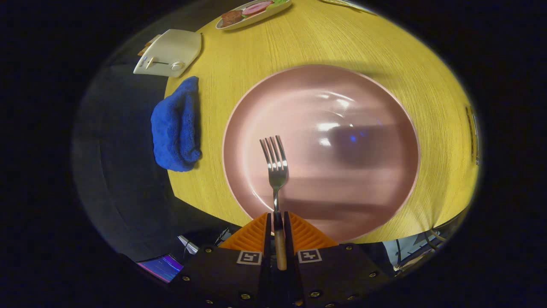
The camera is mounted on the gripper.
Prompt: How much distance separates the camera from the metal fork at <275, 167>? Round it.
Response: 6 inches

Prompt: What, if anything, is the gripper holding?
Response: The gripper is holding a fork by its handle.

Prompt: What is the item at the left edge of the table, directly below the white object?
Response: A blue cloth

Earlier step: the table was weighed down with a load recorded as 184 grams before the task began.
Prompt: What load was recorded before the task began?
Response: The recorded load was 184 grams.

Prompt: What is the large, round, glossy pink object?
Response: A pink plate

